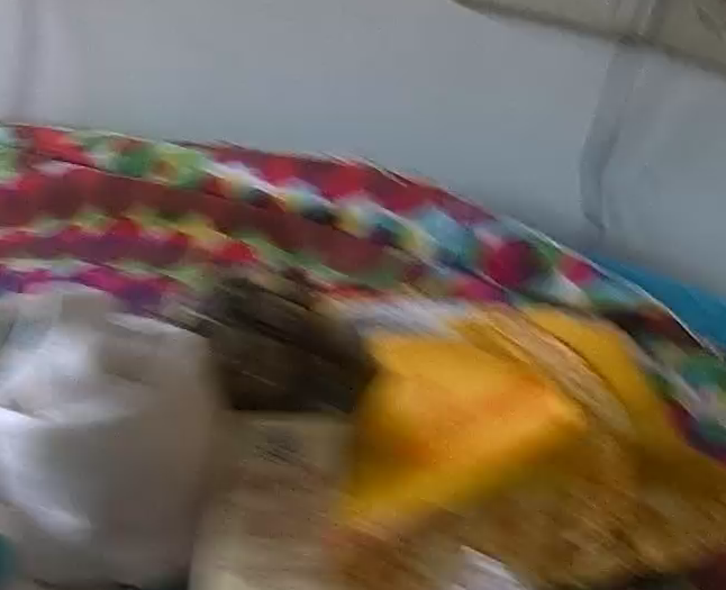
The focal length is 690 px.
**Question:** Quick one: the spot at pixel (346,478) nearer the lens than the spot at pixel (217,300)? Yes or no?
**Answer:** yes

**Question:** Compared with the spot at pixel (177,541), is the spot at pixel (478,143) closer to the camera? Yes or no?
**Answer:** no

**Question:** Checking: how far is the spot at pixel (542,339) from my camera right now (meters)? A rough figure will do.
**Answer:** approx. 0.19m

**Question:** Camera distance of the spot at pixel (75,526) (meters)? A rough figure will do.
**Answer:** approx. 0.15m

